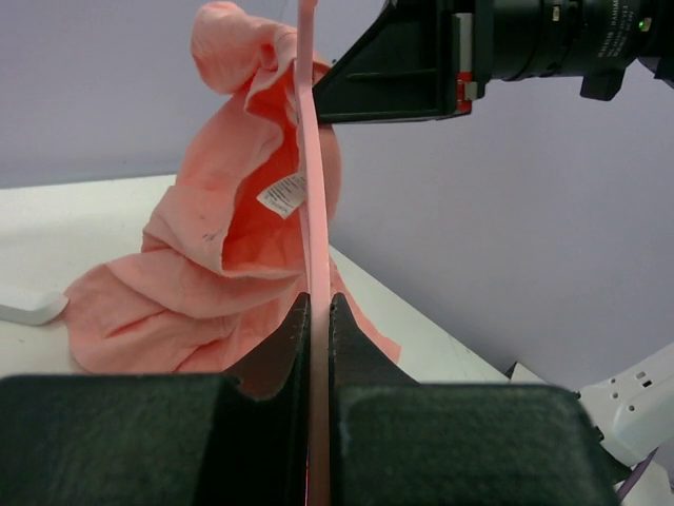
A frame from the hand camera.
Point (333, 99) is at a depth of 23.4 cm.
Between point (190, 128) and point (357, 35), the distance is 36.4 cm.
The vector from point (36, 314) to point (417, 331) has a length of 53.0 cm.
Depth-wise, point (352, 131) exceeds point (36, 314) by 40.0 cm.
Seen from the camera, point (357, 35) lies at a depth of 75.9 cm.
